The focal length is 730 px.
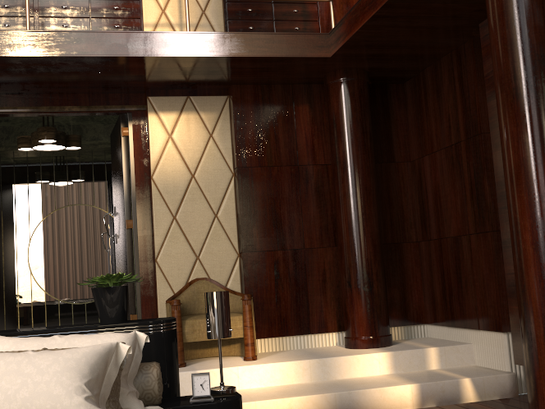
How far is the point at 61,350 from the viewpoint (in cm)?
219

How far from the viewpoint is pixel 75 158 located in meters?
6.92

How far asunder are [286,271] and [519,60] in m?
2.66

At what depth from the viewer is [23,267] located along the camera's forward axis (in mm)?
6698

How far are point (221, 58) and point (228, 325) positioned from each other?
2.30 metres

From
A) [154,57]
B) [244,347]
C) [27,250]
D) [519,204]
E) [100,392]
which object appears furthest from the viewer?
[27,250]

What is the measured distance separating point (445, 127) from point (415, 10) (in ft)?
3.84

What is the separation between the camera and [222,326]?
2795 millimetres

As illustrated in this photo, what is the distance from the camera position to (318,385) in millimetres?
4352

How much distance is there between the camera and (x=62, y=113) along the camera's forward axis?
5200mm

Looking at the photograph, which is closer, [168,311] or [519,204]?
[519,204]

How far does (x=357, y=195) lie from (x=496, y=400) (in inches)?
62.1

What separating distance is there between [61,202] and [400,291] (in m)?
3.33

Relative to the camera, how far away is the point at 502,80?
3001 mm

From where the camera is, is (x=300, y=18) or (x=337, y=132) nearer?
(x=337, y=132)

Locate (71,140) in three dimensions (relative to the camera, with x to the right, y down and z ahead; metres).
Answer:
(-1.64, -0.52, 5.94)

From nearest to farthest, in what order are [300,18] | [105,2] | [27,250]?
1. [105,2]
2. [300,18]
3. [27,250]

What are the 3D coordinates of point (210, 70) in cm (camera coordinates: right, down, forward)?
(-42, -90, 487)

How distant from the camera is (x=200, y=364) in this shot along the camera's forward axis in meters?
4.66

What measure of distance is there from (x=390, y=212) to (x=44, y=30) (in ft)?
8.97

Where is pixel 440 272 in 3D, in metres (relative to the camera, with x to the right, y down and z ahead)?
(1.18, 0.48, 5.15)

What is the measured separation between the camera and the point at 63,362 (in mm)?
2126

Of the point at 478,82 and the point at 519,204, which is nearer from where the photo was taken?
the point at 519,204
